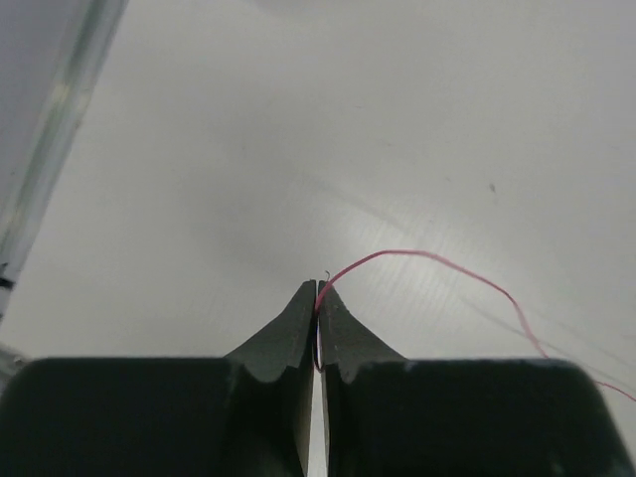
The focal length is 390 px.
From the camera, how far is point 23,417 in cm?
3.1

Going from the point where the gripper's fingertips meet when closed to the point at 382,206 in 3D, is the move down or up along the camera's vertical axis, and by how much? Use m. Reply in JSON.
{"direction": "up", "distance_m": 0.045}

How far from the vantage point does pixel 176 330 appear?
0.980 feet

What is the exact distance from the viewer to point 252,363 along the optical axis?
0.239 ft

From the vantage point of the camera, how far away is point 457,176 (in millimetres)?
283

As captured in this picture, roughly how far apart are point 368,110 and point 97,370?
271mm

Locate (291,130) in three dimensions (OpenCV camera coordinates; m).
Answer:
(-0.020, -0.082, 0.279)

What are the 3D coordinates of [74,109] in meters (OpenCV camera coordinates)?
(-0.180, -0.099, 0.282)

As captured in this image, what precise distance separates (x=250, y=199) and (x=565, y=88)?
239 millimetres

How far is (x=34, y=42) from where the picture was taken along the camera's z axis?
0.28 meters

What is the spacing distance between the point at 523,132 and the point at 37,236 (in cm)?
36.7

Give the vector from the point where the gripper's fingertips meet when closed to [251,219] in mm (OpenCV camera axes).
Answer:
(-48, -36, 138)

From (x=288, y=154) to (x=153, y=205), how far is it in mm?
107

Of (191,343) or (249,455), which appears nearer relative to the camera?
(249,455)

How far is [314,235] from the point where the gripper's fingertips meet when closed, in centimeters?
14.1

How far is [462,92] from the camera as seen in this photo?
27.5 centimetres

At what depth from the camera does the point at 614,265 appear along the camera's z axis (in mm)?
291

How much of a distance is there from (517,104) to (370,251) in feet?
0.49

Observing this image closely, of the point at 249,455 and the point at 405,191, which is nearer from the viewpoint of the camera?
the point at 249,455

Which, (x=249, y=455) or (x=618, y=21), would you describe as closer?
(x=249, y=455)

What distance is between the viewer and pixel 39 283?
295 mm

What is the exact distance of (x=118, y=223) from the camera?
28.8cm

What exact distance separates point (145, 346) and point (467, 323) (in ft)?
0.82

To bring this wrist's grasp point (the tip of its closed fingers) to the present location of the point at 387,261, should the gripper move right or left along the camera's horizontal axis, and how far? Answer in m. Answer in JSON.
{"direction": "right", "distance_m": 0.052}

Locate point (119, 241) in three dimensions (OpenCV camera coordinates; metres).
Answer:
(-0.150, -0.002, 0.290)
